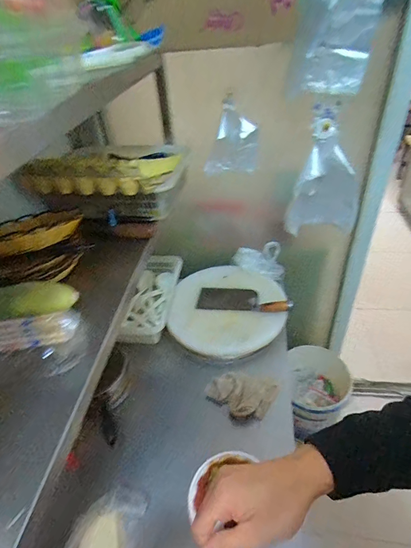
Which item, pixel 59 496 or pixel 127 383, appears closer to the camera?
pixel 59 496

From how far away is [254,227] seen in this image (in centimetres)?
121.5

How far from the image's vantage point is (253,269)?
112.9 centimetres

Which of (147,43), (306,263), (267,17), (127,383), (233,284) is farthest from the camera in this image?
(306,263)

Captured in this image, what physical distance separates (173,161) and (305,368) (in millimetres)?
1161

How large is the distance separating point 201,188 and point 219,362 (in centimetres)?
55.0

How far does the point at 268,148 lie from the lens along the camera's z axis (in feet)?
3.11

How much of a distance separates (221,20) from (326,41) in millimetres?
272

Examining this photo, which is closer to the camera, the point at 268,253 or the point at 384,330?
the point at 268,253

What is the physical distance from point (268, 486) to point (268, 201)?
3.026ft

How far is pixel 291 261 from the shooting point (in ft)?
4.02

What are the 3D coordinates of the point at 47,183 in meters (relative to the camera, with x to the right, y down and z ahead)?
(-0.338, -0.194, 0.705)

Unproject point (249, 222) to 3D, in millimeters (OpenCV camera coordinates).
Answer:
(160, -190, 1198)

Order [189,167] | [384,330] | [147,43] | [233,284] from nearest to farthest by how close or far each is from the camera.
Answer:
[147,43] < [189,167] < [233,284] < [384,330]

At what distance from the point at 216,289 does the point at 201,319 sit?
0.396ft

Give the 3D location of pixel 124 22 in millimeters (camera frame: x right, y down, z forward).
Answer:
(-157, -490, 639)

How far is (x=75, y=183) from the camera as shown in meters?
0.69

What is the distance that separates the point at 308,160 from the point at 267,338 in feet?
1.74

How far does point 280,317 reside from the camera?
3.212 feet

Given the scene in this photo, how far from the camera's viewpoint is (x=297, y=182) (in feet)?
3.34

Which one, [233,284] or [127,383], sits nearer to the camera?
[127,383]

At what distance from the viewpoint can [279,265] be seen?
118.8cm

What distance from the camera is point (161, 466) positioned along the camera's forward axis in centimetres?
77.6
